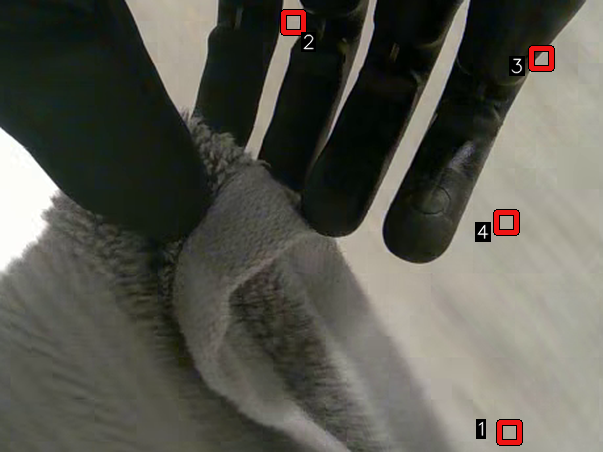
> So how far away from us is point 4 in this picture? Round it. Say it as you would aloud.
Fifty-three centimetres
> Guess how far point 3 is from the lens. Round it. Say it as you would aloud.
Fifty-three centimetres
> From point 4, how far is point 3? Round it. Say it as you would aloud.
Sixteen centimetres
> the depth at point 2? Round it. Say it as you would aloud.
Sixty-three centimetres
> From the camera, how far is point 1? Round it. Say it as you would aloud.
Fifty-two centimetres
